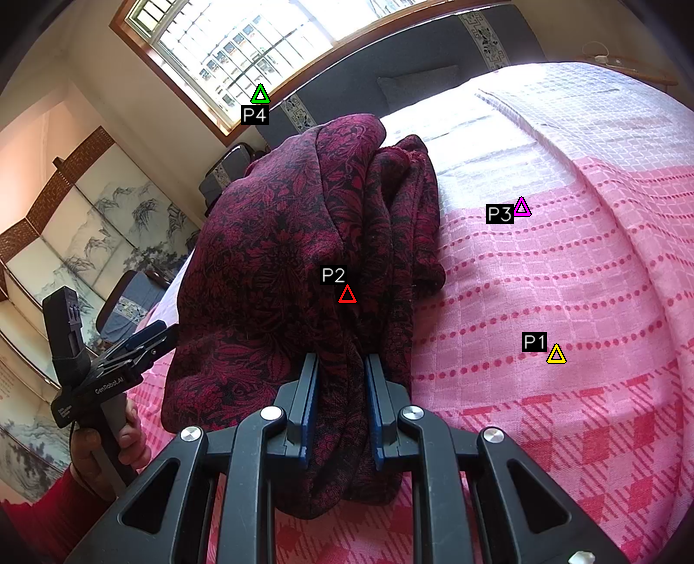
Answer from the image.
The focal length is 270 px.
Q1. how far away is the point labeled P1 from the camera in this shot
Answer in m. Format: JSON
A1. {"estimate_m": 0.085}

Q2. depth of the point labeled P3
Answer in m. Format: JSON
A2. {"estimate_m": 0.142}

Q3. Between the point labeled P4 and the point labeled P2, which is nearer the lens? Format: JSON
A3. {"estimate": "point labeled P2"}

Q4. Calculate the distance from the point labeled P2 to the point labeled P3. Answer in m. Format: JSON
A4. {"estimate_m": 0.129}

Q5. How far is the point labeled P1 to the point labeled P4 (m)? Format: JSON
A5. {"estimate_m": 2.105}

